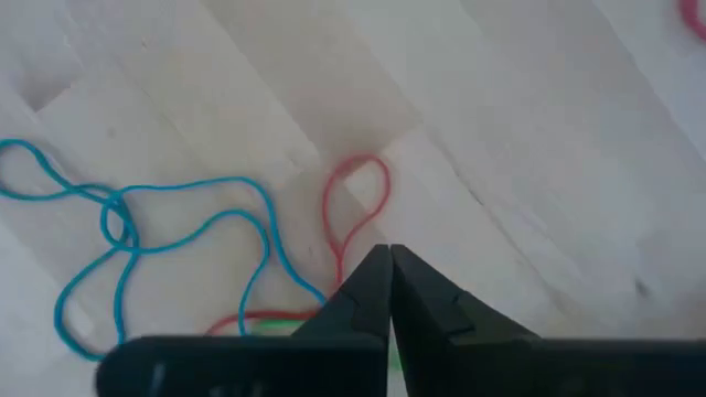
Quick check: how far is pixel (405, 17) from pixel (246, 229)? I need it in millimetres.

122 millimeters.

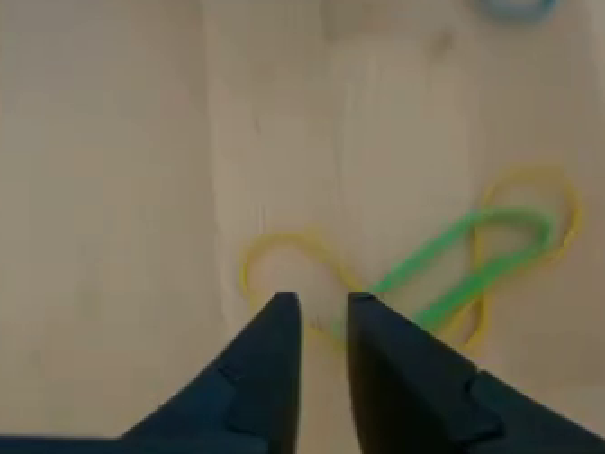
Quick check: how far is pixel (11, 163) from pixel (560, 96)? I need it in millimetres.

210 millimeters.

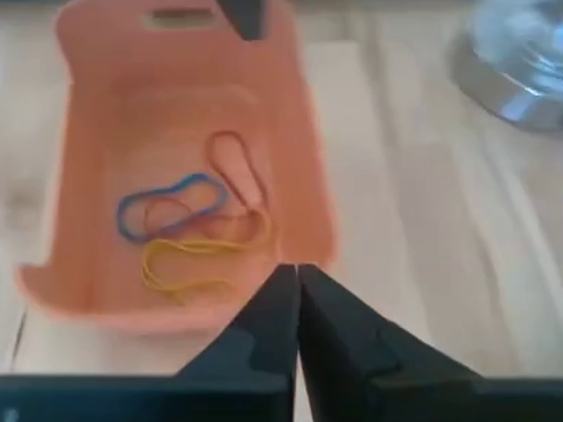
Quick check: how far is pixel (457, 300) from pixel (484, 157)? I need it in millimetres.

118 millimeters.

